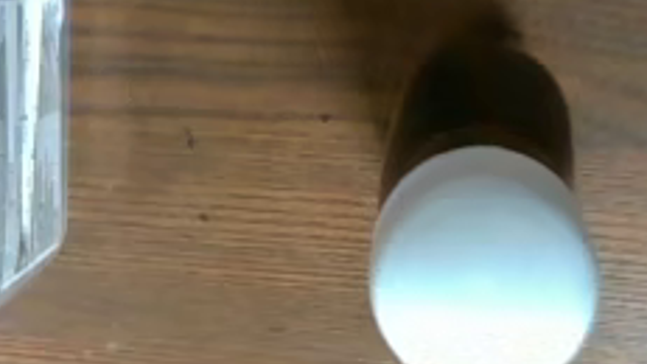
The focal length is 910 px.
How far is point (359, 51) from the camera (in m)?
0.223
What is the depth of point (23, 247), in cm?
20.1
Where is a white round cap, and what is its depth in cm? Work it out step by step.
Pixel: (488, 278)
Opposite edges: (373, 271), (597, 271)
Size in the image = 597 - 373 = 224 px
True size ≈ 2.8 cm
Distance = focal length · true size / size in the image = 910 · 2.8 / 224 = 11.4 cm
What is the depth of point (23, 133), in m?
0.196
